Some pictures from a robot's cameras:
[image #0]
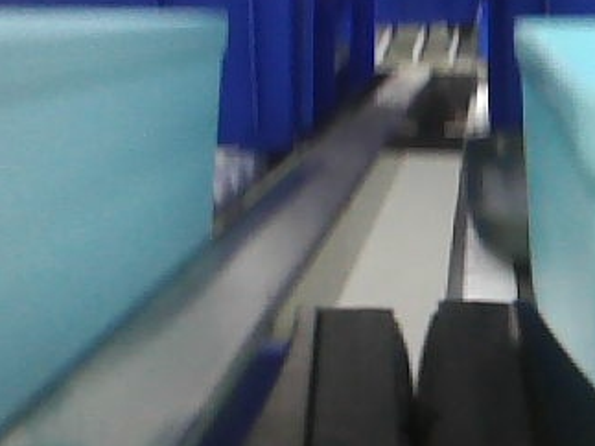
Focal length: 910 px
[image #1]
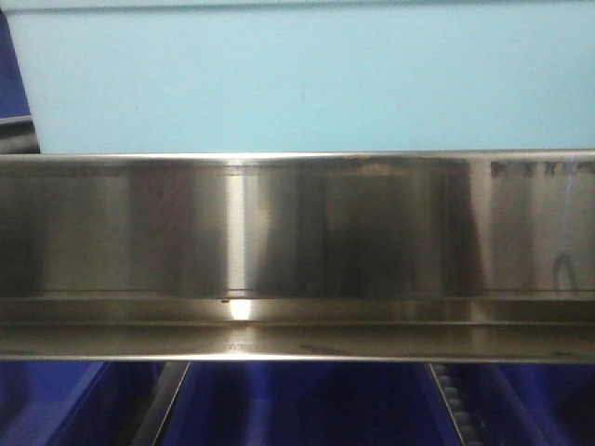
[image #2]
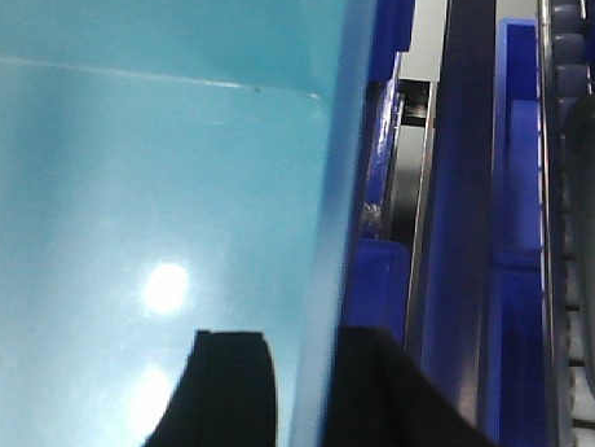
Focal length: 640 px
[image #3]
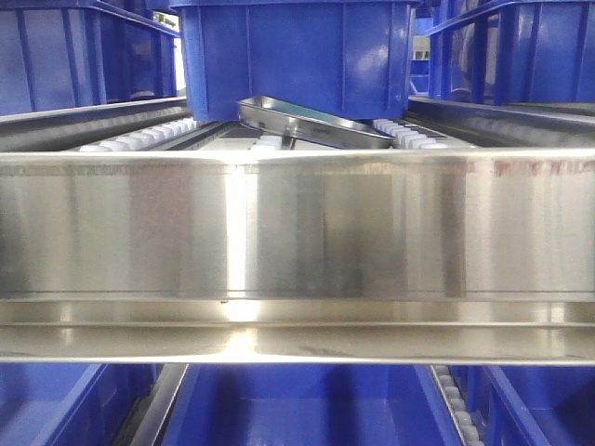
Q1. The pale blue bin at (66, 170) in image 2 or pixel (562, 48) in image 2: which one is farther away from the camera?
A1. Pixel (562, 48) in image 2

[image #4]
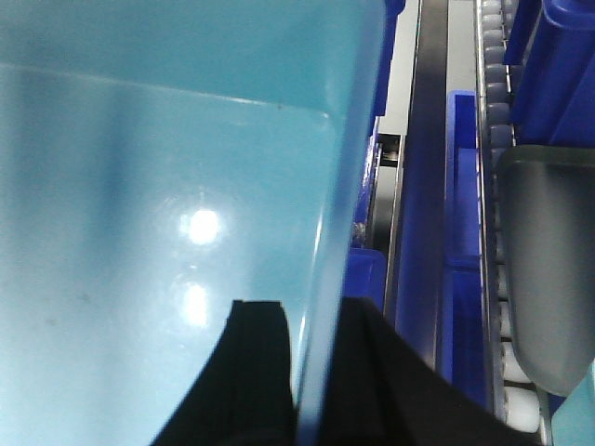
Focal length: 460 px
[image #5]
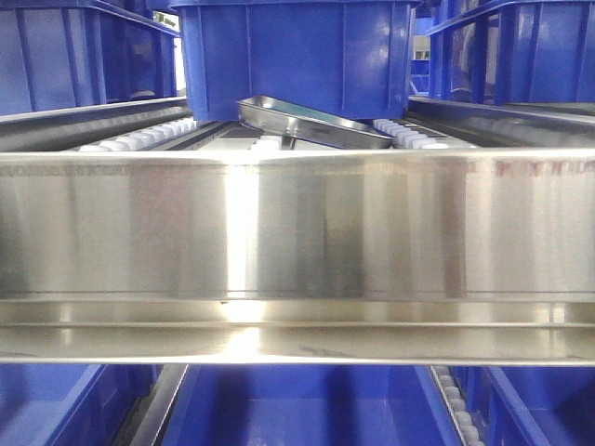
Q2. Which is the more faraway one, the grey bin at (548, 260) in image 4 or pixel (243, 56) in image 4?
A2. The grey bin at (548, 260) in image 4

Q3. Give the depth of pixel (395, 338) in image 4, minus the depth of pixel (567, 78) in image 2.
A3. -41.6 centimeters

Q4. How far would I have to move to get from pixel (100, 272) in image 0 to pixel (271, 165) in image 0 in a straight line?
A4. 28.4 centimeters

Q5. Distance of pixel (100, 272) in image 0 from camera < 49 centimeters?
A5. Yes

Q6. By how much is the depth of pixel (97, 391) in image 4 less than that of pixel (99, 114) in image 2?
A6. 4.2 centimeters

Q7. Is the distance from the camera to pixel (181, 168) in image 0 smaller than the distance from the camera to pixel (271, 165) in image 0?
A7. Yes

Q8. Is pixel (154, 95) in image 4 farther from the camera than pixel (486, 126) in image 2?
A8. No

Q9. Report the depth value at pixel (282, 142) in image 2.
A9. 23.1 centimeters

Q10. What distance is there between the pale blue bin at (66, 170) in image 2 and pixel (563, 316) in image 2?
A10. 31.9 centimeters

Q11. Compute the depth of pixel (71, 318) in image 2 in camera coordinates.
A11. 21.7 centimeters

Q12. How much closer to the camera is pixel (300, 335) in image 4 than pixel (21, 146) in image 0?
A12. 8.6 centimeters

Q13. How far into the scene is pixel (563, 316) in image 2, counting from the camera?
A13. 40.9 centimeters

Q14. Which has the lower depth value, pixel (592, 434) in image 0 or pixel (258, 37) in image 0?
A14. Pixel (592, 434) in image 0

